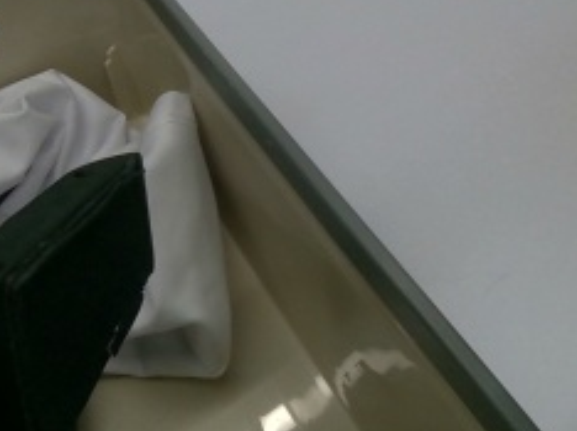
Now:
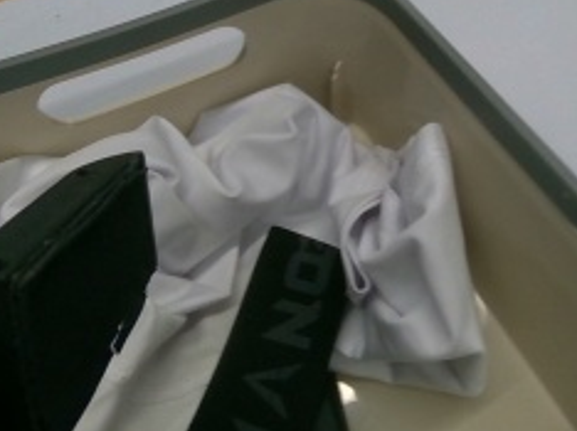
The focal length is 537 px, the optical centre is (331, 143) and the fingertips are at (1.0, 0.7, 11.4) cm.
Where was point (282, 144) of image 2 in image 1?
[9, 123]
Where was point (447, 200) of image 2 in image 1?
[171, 162]
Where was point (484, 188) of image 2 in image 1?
[226, 151]
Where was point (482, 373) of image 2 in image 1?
[217, 347]
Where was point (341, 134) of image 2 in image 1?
[116, 120]
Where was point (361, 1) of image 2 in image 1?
out of view
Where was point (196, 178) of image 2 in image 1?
out of view
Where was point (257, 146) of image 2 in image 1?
out of view
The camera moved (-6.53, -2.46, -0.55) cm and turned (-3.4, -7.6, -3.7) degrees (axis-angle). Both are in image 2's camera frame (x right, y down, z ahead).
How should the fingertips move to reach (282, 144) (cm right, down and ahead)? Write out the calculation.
Match in image 1: (9, 123)
Lens distortion: small
With the camera's turn undone = (9, 123) rotated by (3.4, 7.6, 3.7) degrees = (101, 76)
Shift in x = 101 - 282 = -181 px
Pixels from centre = 101 - 331 = -230 px
Depth = (focal length * move right - pixels from centre * move ahead) / shift = (537 * (-6.53) - (-230) * (-0.55)) / (-181) = (-3506.61 - 126.5) / (-181) = -3633.11 / (-181) = 20.1 cm
Right of the camera = (x - centre x) * depth / focal length = (282 - 331) * 20.1 / 537 = -1.8 cm
Down from the camera = (y - centre y) * depth / focal length = (144 - 143) * 20.1 / 537 = 0.0 cm
From the fingertips = (right, down, depth) - fingertips = (-1.8, 0.0, 20.1) - (1.0, 0.7, 11.4) = (-2.8, -0.7, 8.7) cm
If I closed now, would that point be between the fingertips? no
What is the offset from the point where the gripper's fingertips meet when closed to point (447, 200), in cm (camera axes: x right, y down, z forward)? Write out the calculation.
Match in image 1: (171, 162)
Lens distortion: small
With the camera's turn undone = (171, 162) rotated by (3.4, 7.6, 3.7) degrees = (246, 122)
Shift in x = 246 - 447 = -201 px
Pixels from centre = 246 - 331 = -85 px
Depth = (focal length * move right - pixels from centre * move ahead) / shift = (537 * (-6.53) - (-85) * (-0.55)) / (-201) = (-3506.61 - 46.75) / (-201) = -3553.36 / (-201) = 17.7 cm
Right of the camera = (x - centre x) * depth / focal length = (447 - 331) * 17.7 / 537 = 3.8 cm
Down from the camera = (y - centre y) * depth / focal length = (200 - 143) * 17.7 / 537 = 1.9 cm
From the fingertips = (right, down, depth) - fingertips = (3.8, 1.9, 17.7) - (1.0, 0.7, 11.4) = (2.8, 1.2, 6.3) cm
If I closed now, would that point be between the fingertips? no
